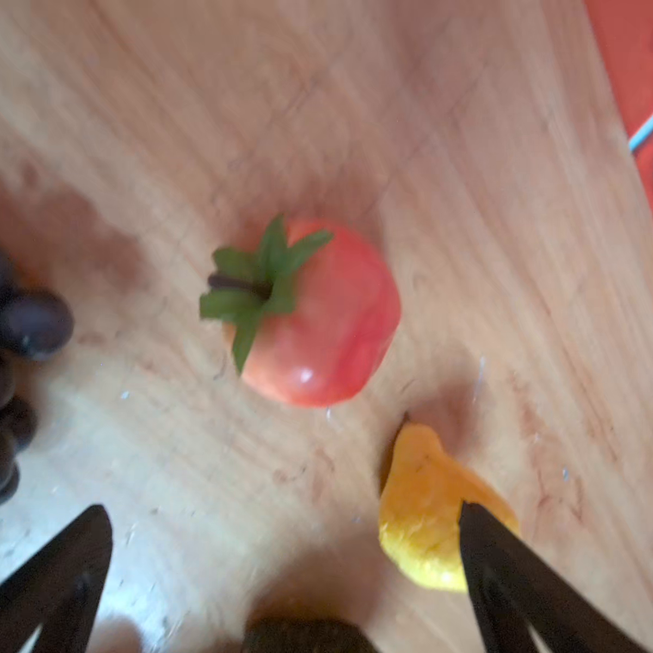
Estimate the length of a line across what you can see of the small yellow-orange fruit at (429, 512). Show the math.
Physical span ≈ 4.9 cm
Edge pixels: (387, 556), (471, 470)
Span in the image = sqrt((471 - 387)^2 + (556 - 470)^2) = 120 px
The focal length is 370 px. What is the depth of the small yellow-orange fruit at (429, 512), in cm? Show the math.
Distance = focal length * physical span / span in the image = 370 * 4.9 / 120 = 15.1 cm
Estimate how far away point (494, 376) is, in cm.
19.9
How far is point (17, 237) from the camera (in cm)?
12.0
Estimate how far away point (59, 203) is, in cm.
12.3
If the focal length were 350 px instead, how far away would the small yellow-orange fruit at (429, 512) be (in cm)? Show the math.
Distance = focal length * physical span / span in the image = 350 * 4.9 / 120 = 14.3 cm
